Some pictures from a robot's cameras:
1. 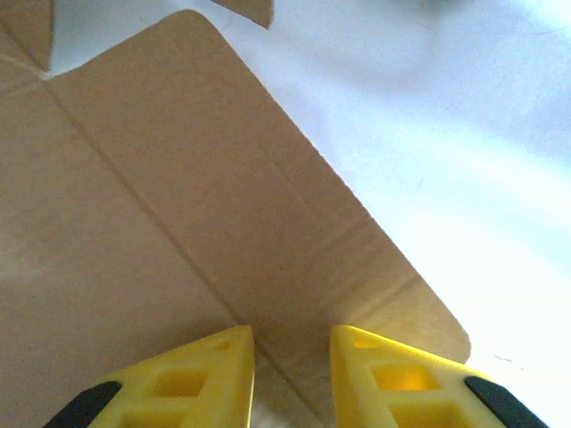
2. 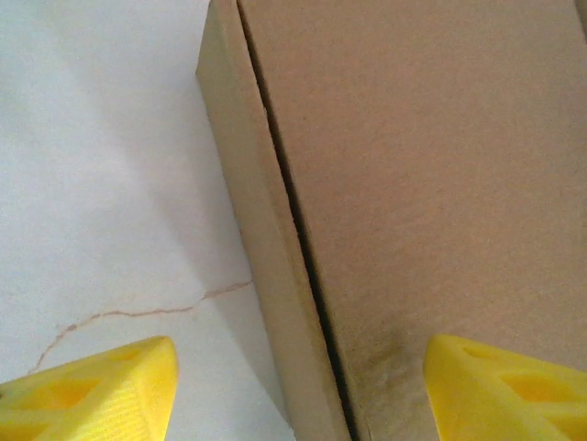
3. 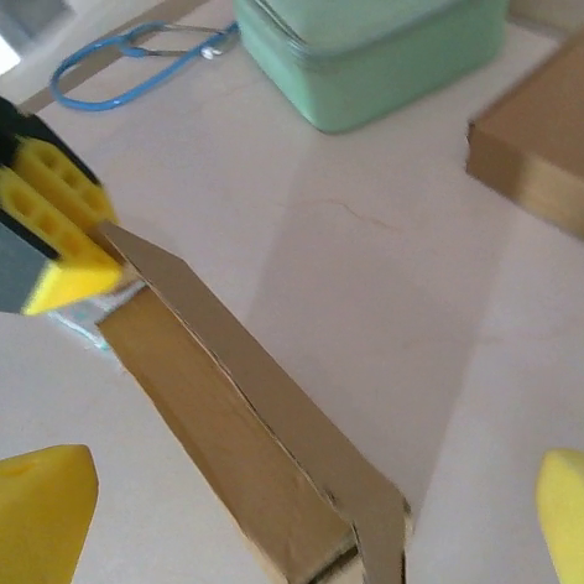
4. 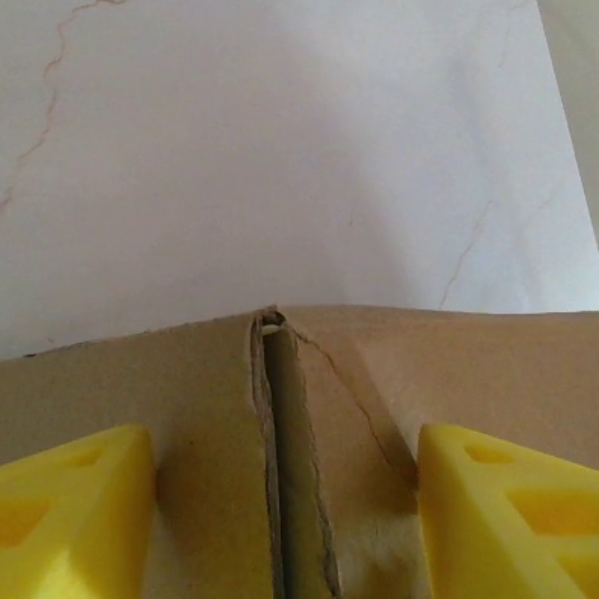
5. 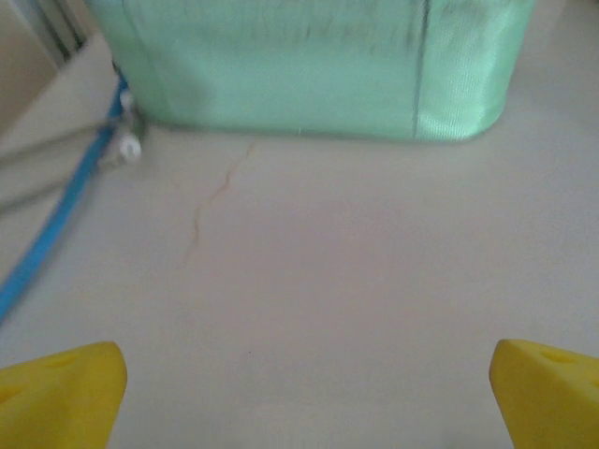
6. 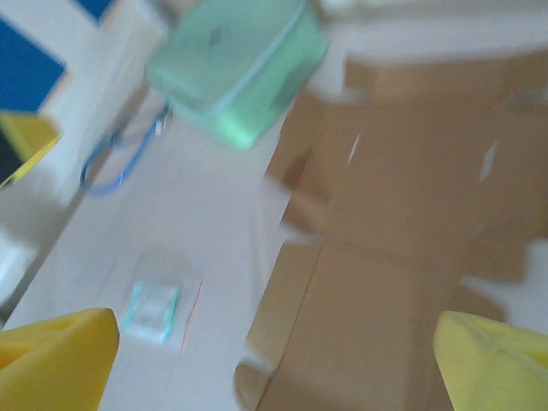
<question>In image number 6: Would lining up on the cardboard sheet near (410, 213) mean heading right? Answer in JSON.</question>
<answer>{"answer": true}</answer>
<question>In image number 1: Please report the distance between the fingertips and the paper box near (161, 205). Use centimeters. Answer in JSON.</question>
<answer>{"answer_cm": 5.3}</answer>
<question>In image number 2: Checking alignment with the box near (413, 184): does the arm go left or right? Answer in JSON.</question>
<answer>{"answer": "right"}</answer>
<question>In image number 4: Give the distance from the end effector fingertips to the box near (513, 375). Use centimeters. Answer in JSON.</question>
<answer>{"answer_cm": 5.2}</answer>
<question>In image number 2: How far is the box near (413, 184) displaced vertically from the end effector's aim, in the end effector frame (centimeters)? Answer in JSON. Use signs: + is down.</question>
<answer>{"down_cm": -3.6}</answer>
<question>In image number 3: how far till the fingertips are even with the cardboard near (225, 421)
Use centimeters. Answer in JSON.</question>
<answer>{"answer_cm": 8.1}</answer>
